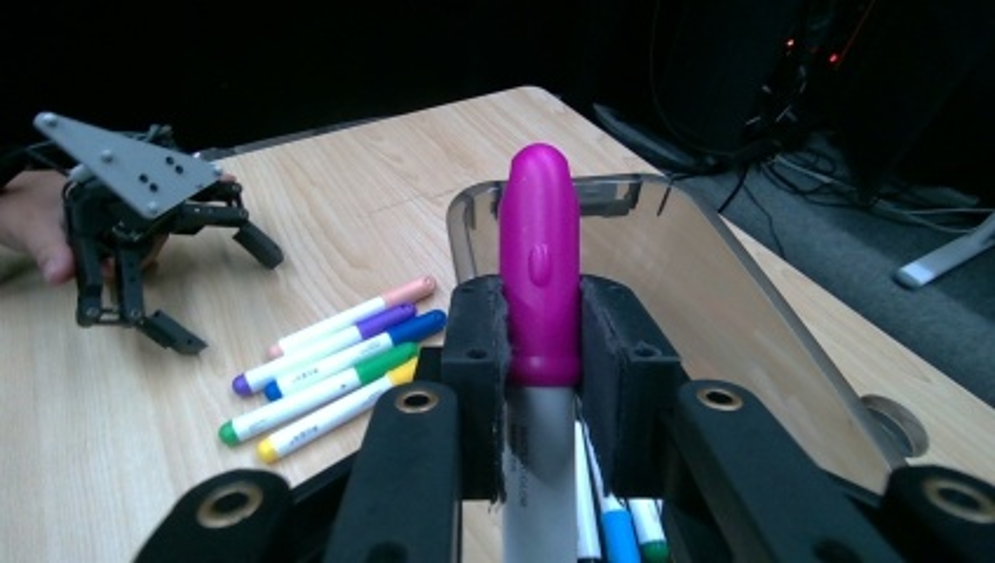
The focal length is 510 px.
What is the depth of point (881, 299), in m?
1.375
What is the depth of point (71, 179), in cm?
31.5
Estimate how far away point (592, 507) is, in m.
0.290
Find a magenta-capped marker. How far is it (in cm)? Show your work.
Location: (540, 205)
Opposite edges: (501, 265), (578, 265)
Size in pixels = 578 − 501 = 77 px
True size ≈ 1.7 cm
Distance from the camera = focal length × true size ÷ size in pixels = 510 × 1.7 ÷ 77 = 11.3 cm
